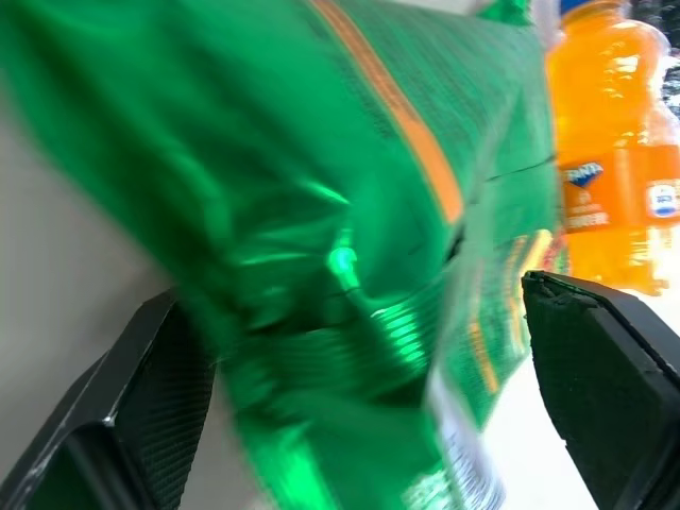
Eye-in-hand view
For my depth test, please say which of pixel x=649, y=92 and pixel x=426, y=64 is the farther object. pixel x=649, y=92
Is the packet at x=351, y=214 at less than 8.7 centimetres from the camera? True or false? true
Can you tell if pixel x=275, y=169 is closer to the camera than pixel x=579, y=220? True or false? true
